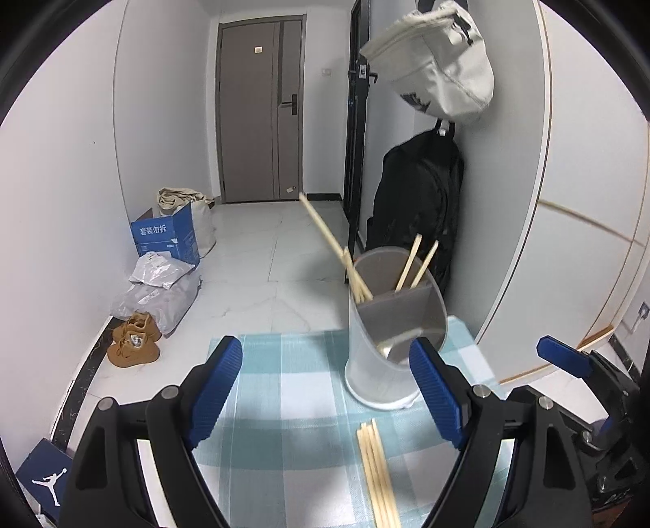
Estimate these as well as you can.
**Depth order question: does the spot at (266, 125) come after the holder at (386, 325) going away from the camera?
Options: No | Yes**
Yes

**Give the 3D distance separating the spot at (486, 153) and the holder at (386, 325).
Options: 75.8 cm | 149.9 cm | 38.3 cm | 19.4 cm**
38.3 cm

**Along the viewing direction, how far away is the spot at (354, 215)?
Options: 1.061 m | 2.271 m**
1.061 m

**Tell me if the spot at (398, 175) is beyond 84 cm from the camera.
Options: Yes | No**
No

